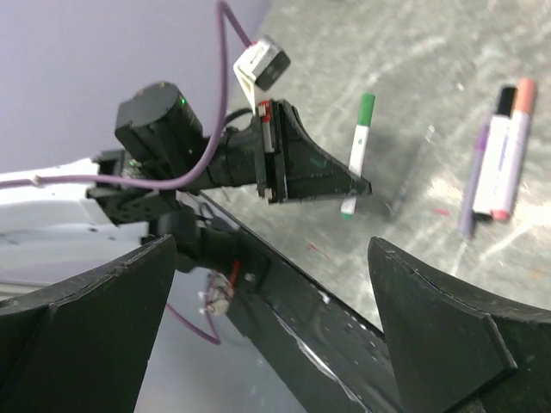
camera-nearest of pixel (169, 186) and pixel (252, 187): Pixel (169, 186).
pixel (126, 342) depth (from camera): 105 mm.
distance between pixel (392, 205) and pixel (252, 187): 275 mm.
pixel (392, 205)-to-pixel (221, 255) depth gap: 155 mm.
which nearer pixel (355, 232) or pixel (91, 314): Pixel (91, 314).
